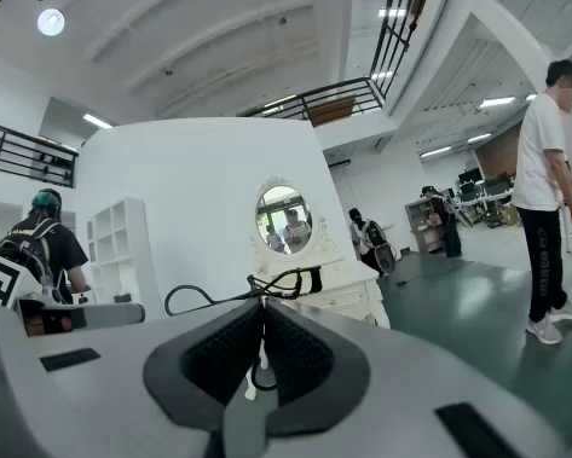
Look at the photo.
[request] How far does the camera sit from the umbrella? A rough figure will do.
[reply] No umbrella in this image
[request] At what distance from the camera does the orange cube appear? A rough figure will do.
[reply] No orange cube in view
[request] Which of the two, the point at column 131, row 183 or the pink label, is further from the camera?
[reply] No pink label visible
